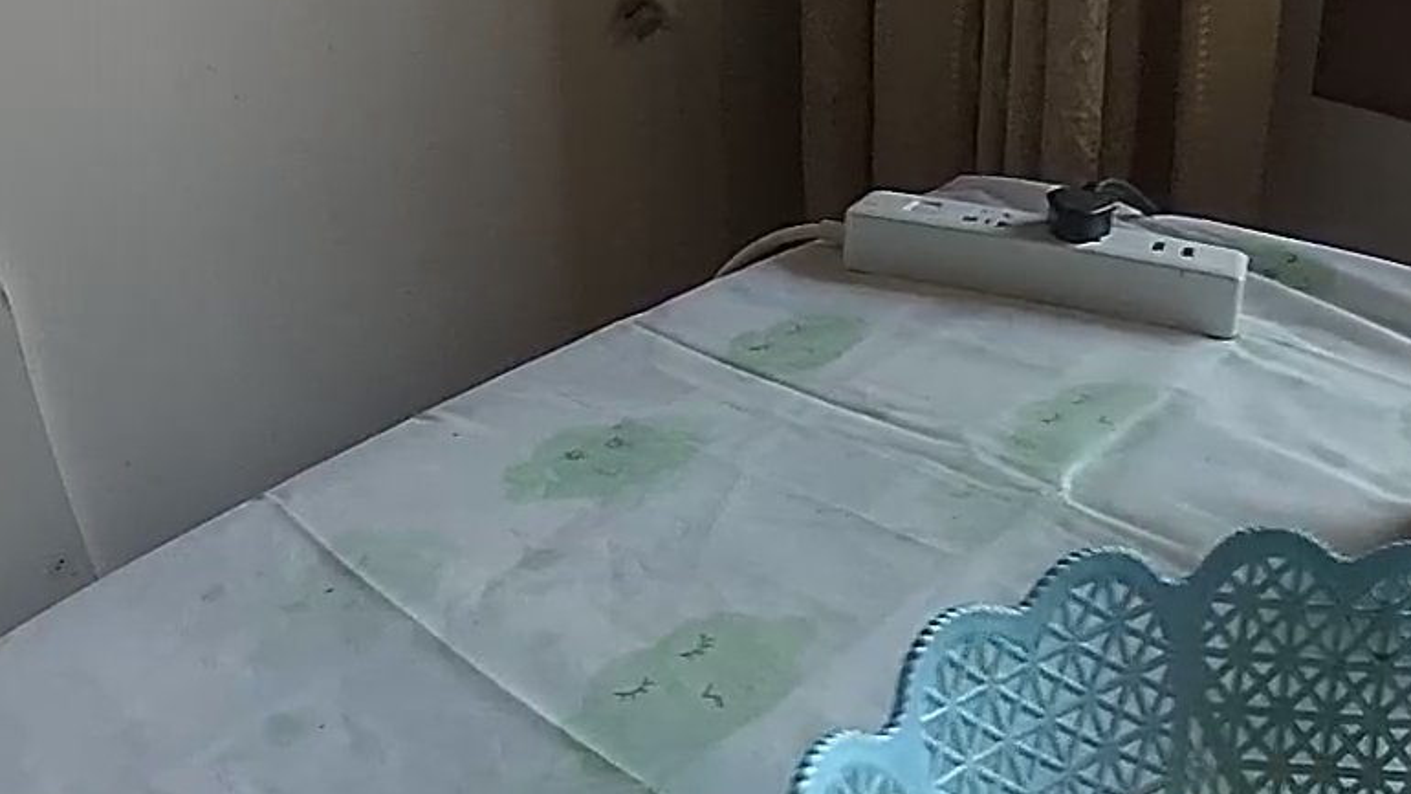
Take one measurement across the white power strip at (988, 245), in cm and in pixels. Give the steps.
Actual span: about 18.6 cm
Edges: (847, 220), (1242, 291)
Span in the image = sqrt((1242 - 847)^2 + (291 - 220)^2) = 401 px
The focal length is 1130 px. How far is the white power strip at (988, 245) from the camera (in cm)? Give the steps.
Distance from the camera = focal length * actual span / span in the image = 1130 * 18.6 / 401 = 52.4 cm
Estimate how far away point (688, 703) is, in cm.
27.4
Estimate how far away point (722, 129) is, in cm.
83.6
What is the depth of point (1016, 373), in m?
0.432
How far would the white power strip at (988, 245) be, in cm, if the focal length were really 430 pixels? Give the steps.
Distance from the camera = focal length * actual span / span in the image = 430 * 18.6 / 401 = 19.9 cm
